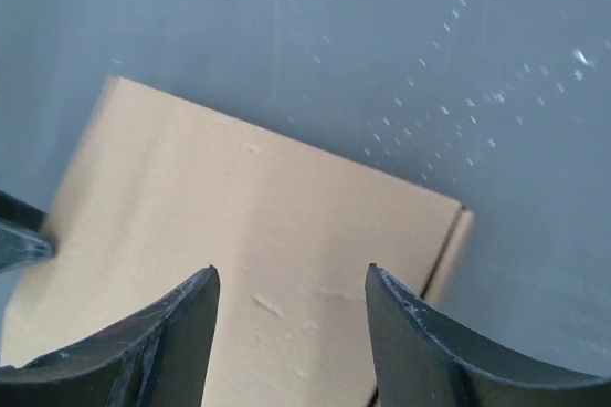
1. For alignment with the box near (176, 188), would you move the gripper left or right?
left
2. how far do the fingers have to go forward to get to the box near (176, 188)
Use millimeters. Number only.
105
